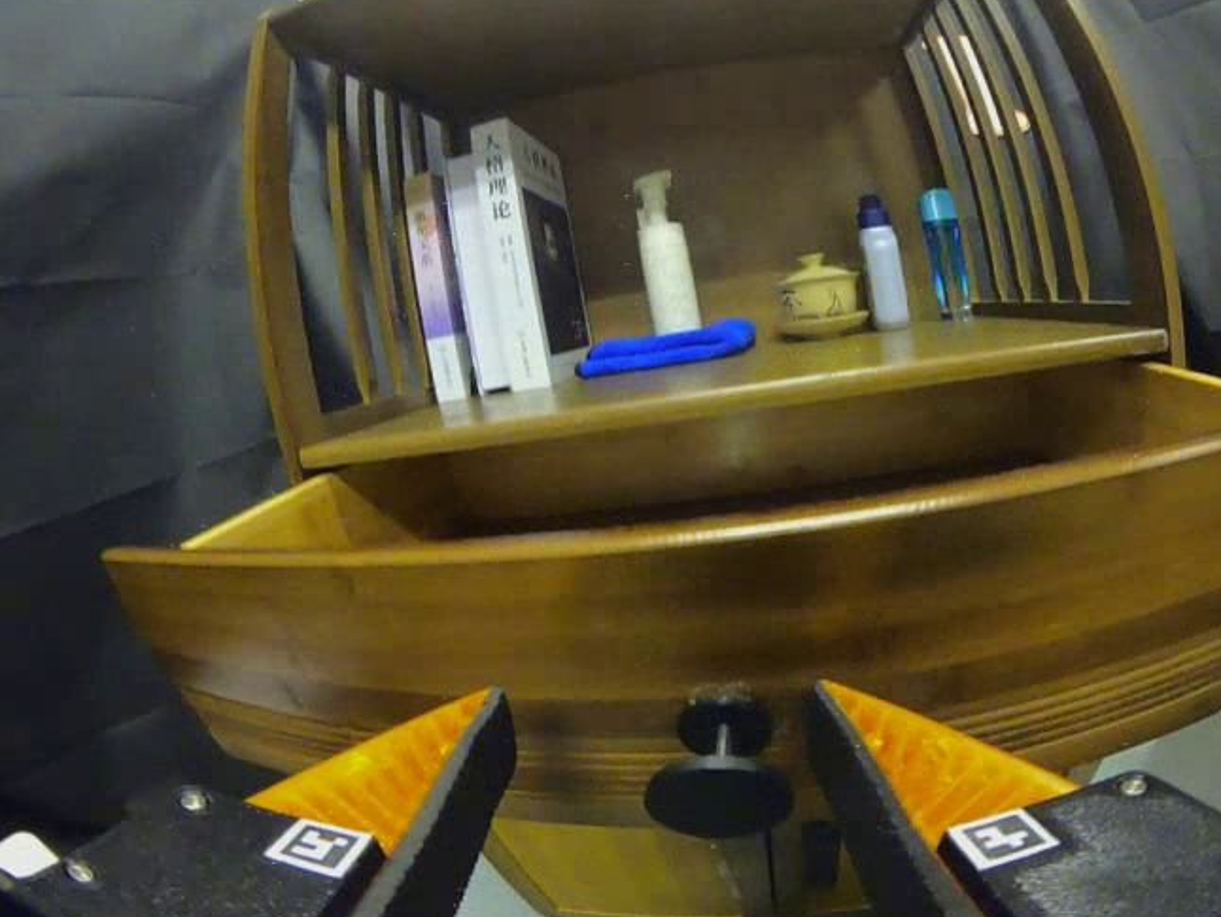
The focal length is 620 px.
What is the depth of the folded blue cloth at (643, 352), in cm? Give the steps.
Real size ≈ 14.6 cm
Opposite edges: (580, 364), (754, 333)
Size in pixels = √((754 − 580)² + (364 − 333)²) = 177 px
Distance from the camera = focal length × real size ÷ size in pixels = 620 × 14.6 ÷ 177 = 51.1 cm
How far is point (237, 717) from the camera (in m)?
0.208
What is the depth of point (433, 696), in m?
0.179
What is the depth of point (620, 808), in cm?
18.4
